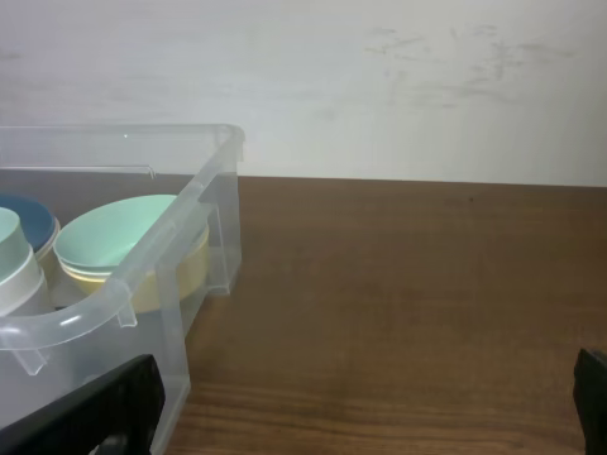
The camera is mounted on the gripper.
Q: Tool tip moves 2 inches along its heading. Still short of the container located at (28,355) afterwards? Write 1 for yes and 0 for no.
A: 1
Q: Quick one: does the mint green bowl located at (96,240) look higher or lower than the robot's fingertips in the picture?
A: higher
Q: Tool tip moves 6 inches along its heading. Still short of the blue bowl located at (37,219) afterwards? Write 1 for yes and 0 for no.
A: 1
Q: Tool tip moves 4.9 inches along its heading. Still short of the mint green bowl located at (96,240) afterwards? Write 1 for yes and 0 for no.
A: 1
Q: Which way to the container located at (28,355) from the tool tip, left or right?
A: left
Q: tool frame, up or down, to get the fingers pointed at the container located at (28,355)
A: down
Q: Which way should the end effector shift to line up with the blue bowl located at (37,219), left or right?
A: left
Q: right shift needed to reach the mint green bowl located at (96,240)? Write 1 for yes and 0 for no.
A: 0
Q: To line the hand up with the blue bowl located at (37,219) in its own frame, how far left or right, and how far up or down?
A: left 12.1 inches / down 3.3 inches
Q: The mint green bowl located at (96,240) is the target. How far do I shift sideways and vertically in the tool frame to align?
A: left 9.6 inches / down 3.9 inches
